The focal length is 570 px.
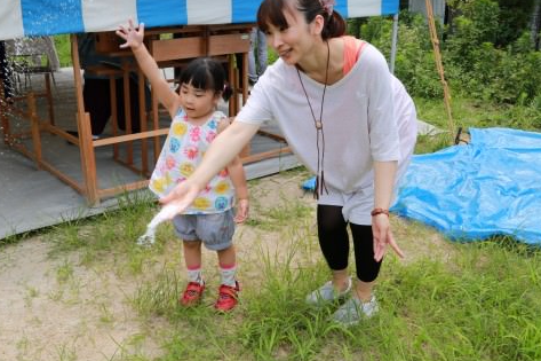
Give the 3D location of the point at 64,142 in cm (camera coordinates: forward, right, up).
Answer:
(521, -194, 36)

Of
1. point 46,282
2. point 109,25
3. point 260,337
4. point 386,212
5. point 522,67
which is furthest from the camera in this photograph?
point 522,67

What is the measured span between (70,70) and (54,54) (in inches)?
20.0

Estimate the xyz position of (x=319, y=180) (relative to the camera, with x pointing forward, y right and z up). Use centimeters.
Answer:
(238, 20, 0)

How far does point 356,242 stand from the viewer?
2.43 m

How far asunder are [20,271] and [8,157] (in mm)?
1978

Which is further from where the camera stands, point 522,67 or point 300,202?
point 522,67

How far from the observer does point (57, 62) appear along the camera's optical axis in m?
8.79

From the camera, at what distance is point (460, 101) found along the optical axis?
7253 mm

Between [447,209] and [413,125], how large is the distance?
1816 mm

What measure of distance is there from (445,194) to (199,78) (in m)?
2.35

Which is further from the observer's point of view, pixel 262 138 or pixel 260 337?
pixel 262 138

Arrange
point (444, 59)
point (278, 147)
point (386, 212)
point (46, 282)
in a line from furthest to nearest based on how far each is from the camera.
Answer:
1. point (444, 59)
2. point (278, 147)
3. point (46, 282)
4. point (386, 212)

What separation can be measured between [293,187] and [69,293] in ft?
6.99

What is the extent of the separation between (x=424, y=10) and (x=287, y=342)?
37.7 feet

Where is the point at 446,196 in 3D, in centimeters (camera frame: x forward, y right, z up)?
(408, 122, -11)

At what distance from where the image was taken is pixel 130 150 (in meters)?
4.61

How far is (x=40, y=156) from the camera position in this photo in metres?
4.53

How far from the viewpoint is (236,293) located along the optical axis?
2.79m

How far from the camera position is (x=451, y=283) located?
3.00 meters

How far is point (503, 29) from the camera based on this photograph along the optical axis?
874cm

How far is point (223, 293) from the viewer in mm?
2757
